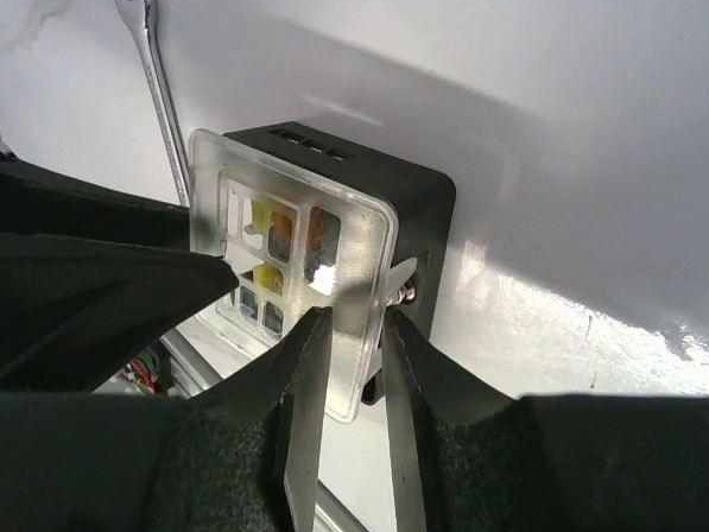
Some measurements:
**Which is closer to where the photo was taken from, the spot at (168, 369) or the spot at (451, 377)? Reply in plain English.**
Comparing the spot at (168, 369) with the spot at (451, 377), the nearer to the camera is the spot at (451, 377).

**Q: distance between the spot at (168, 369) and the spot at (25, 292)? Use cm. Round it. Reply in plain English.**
The distance of the spot at (168, 369) from the spot at (25, 292) is about 33 cm.

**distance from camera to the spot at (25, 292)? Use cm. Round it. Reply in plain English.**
In camera coordinates, the spot at (25, 292) has a depth of 13 cm.

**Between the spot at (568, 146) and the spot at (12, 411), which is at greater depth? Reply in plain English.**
Of the spot at (568, 146) and the spot at (12, 411), the more remote from the camera is the spot at (568, 146).

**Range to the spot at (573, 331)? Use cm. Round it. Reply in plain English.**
The scene depth at the spot at (573, 331) is 15 cm.

